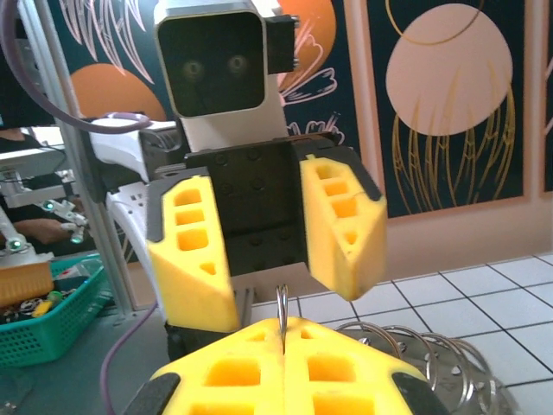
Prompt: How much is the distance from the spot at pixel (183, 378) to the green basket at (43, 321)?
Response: 68.0 centimetres or so.

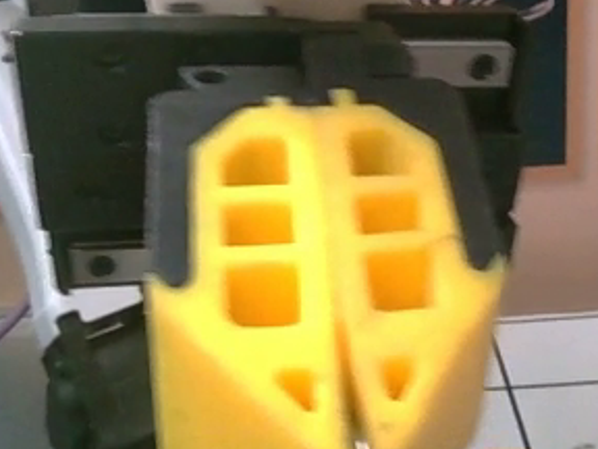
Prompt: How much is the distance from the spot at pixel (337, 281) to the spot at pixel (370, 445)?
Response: 2.3 centimetres or so.

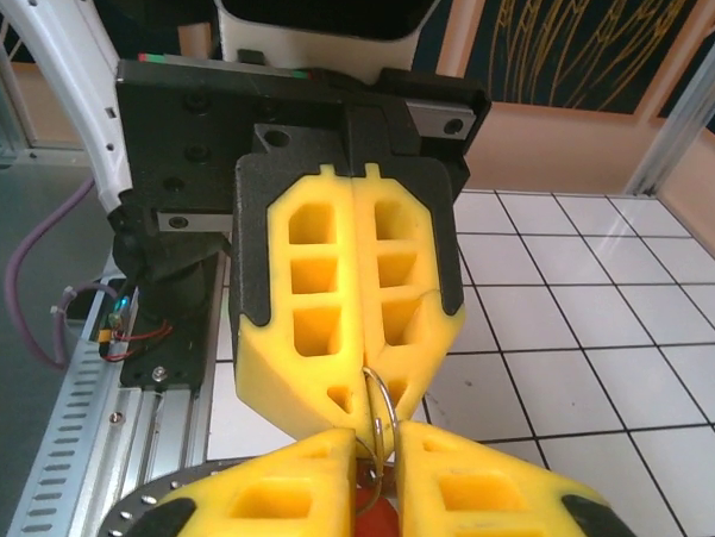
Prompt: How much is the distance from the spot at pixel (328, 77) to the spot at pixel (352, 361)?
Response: 8.0 centimetres or so.

